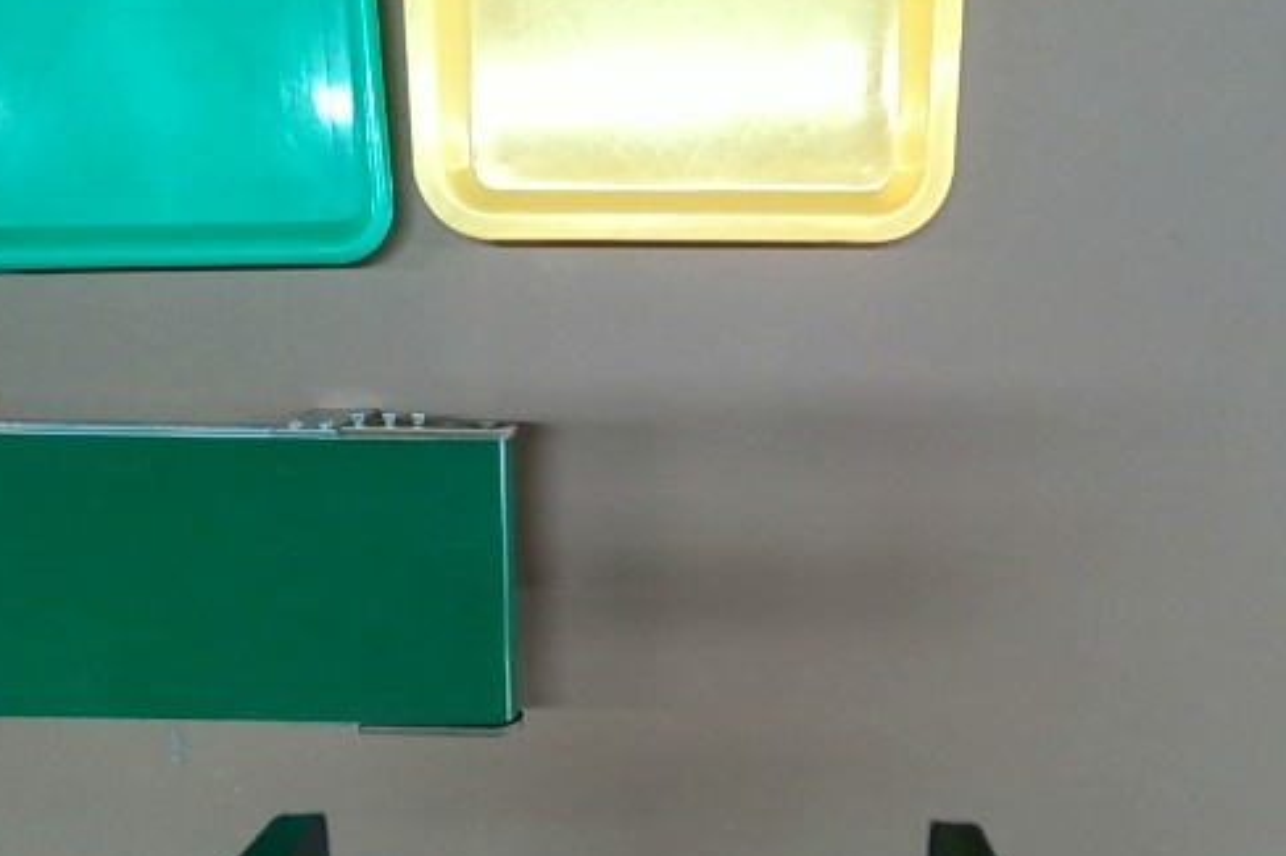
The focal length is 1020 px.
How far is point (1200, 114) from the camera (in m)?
0.517
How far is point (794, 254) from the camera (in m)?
0.533
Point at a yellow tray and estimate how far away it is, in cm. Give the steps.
Position in the image: (678, 38)
Edge pixels: (407, 40), (957, 40)
Apparent span = 957 − 407 = 550 px
True span ≈ 26.7 cm
Distance from the camera = focal length × true span ÷ apparent span = 1020 × 26.7 ÷ 550 = 49.5 cm
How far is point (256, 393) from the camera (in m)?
0.551
